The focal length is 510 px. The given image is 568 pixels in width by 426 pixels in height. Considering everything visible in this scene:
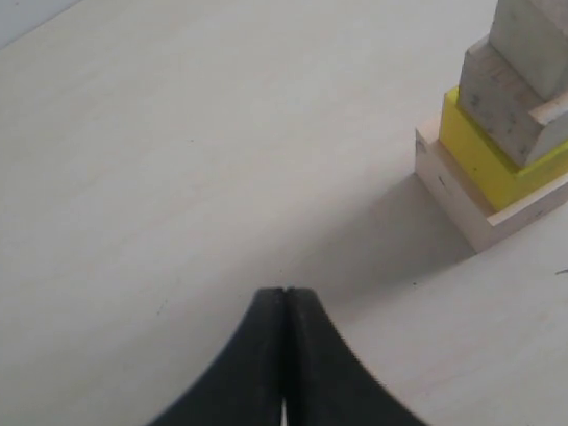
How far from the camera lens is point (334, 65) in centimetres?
46.5

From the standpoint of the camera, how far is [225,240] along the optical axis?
435 mm

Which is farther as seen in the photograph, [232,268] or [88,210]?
[88,210]

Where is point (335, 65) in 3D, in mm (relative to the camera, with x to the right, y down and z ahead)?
(47, -135, 464)

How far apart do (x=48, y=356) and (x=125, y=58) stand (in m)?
0.293

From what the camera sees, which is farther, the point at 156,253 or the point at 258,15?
the point at 258,15

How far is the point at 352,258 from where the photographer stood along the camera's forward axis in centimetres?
40.6

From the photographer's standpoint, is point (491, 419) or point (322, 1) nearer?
point (491, 419)

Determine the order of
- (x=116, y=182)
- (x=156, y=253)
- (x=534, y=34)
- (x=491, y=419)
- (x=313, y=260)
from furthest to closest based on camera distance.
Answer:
(x=116, y=182) > (x=156, y=253) > (x=313, y=260) > (x=491, y=419) > (x=534, y=34)

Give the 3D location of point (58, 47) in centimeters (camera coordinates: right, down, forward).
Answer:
(-24.2, -17.8, 55.0)

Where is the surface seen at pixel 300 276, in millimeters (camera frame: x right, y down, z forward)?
(13, 50, 411)

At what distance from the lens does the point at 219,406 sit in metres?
0.072

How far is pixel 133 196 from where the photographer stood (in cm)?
47.0

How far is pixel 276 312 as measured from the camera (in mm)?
102

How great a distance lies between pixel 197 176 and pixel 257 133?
67mm

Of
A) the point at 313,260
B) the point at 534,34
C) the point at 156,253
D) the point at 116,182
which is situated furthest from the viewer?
the point at 116,182

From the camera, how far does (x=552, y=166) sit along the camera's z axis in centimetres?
27.3

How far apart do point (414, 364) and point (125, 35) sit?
0.423 meters

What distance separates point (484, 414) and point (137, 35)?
464 mm

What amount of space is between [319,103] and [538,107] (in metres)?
0.258

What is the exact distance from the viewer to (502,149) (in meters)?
0.259

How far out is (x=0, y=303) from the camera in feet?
1.531

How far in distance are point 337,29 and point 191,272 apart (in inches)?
10.22
